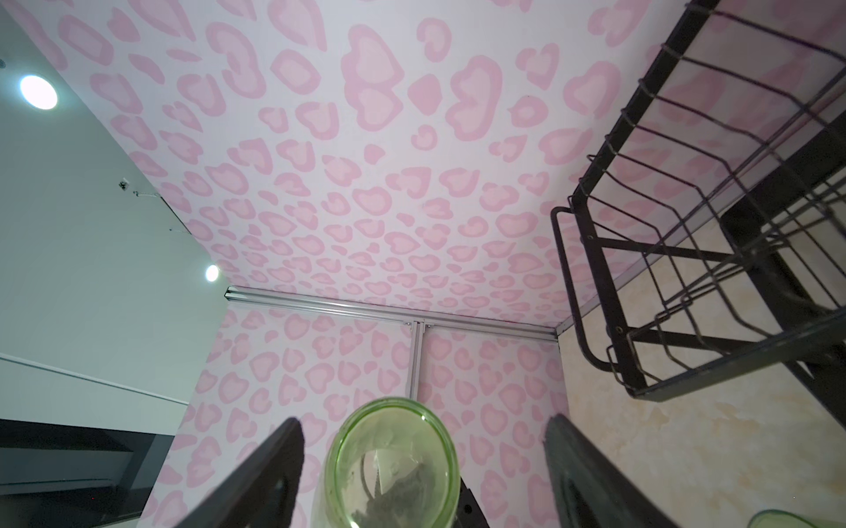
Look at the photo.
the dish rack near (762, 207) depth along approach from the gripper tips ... 0.245 m
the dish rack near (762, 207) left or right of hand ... right
